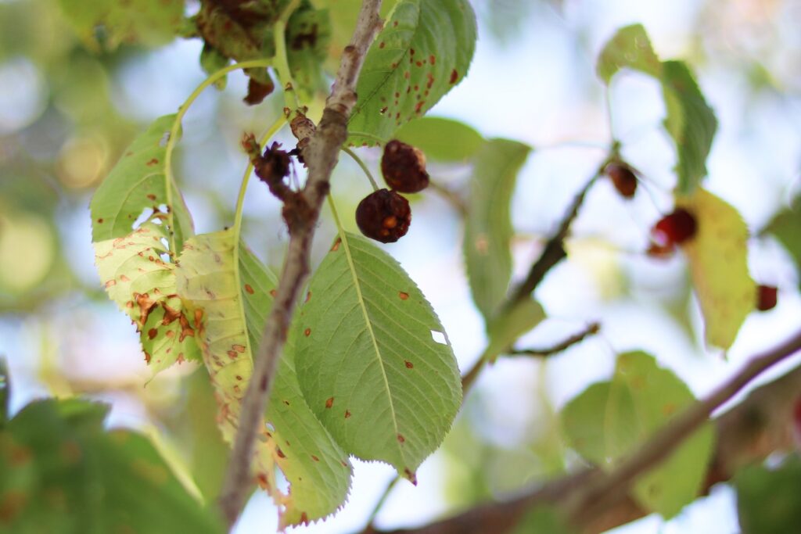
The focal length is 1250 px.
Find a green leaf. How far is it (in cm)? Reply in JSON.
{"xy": [232, 369], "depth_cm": 30.1}
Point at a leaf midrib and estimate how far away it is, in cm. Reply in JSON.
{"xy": [370, 332], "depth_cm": 30.6}
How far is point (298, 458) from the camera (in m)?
0.309
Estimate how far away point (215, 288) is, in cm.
30.3
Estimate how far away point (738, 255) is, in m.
0.417
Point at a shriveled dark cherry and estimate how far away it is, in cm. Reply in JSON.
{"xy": [384, 216], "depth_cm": 30.1}
